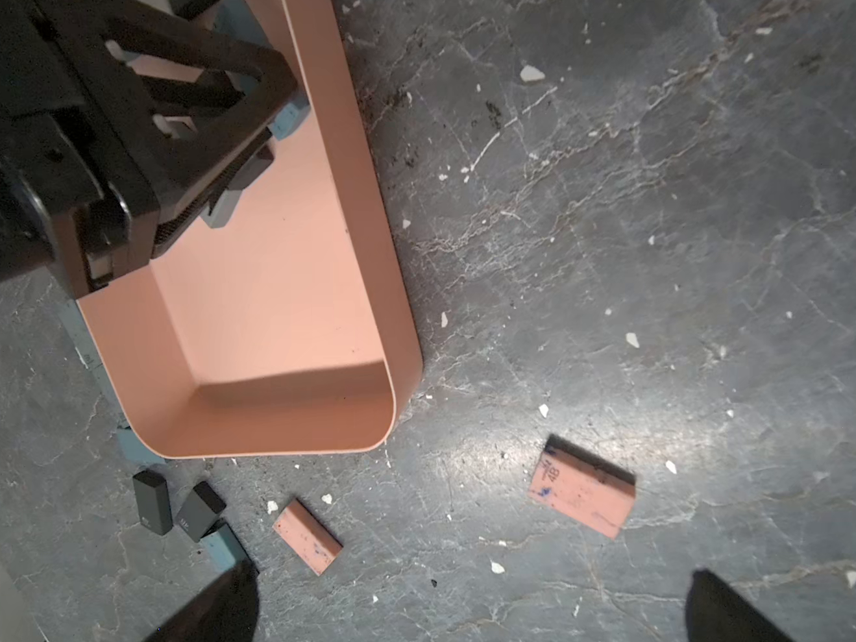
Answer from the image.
Input: If the dark eraser near x=150, y=484 started tipping sideways toward the pink rectangular rubber eraser near x=574, y=487, which side of the dark eraser near x=150, y=484, right or left as the camera sees it, would need a brace?
Output: Right
Input: With image x growing to the right, if the target is the dark eraser near x=150, y=484 and the gripper is at the pink rectangular rubber eraser near x=574, y=487, is the error (target x minus gripper x) negative or positive?
Output: Negative
Input: If the black eraser near x=202, y=506 were picked up and set down right beside the pink rectangular rubber eraser near x=574, y=487, would it have moved mostly toward the camera or away from the camera?
Output: Toward the camera
Input: If I tell someone to run a cable straight from the camera to one object, which needs more cable, the black eraser near x=202, y=506 or the pink rectangular rubber eraser near x=574, y=487?
Output: The black eraser
